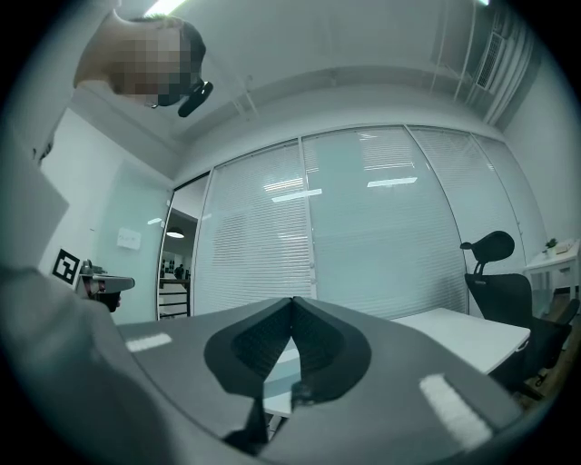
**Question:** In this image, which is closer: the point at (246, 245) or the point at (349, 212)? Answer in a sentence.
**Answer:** For the point at (246, 245) versus the point at (349, 212), closer to the camera is the point at (349, 212).

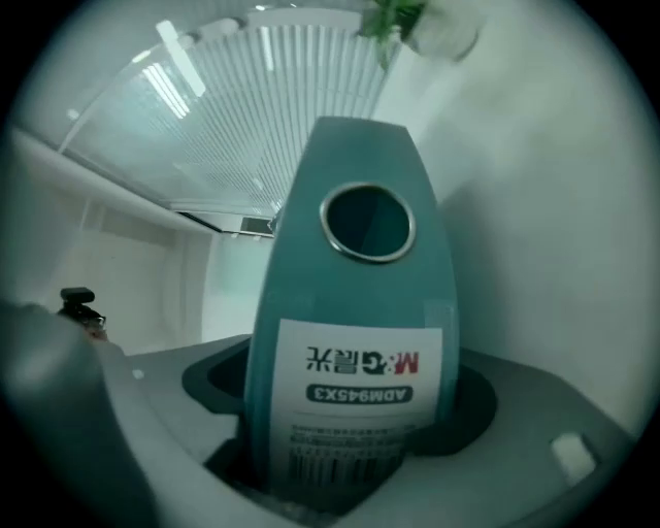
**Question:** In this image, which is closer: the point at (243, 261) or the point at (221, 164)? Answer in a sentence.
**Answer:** For the point at (243, 261) versus the point at (221, 164), closer to the camera is the point at (221, 164).

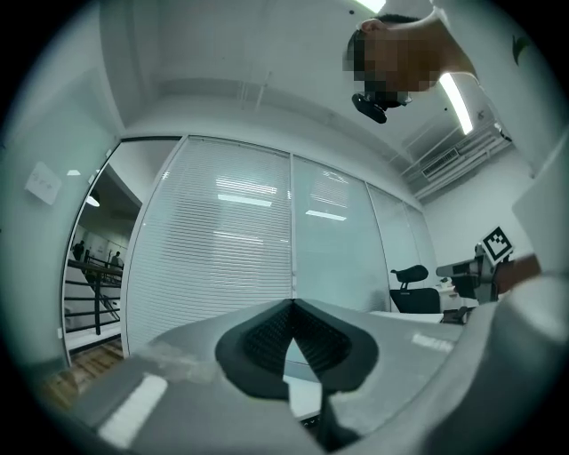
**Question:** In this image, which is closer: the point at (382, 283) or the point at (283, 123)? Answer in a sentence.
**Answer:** For the point at (382, 283) versus the point at (283, 123), closer to the camera is the point at (382, 283).

